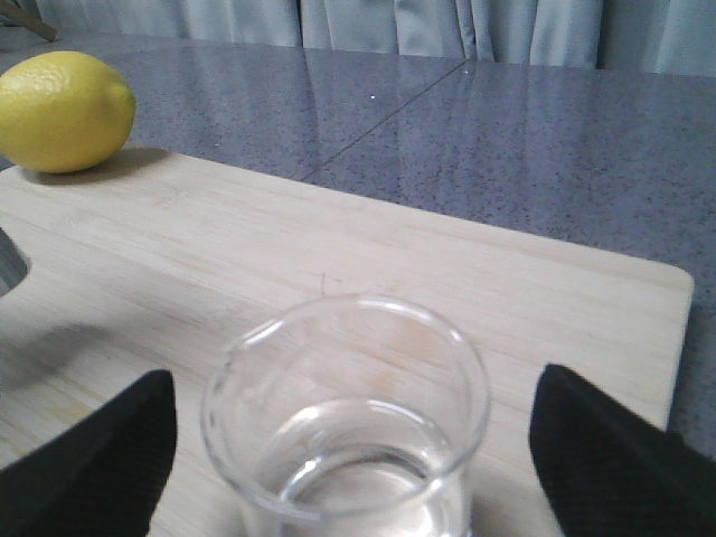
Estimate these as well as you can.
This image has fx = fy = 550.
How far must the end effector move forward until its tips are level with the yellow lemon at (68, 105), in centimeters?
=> 20.5 cm
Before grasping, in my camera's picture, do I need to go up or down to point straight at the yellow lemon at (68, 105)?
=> up
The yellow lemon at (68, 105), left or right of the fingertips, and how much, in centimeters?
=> left: 15.3 cm
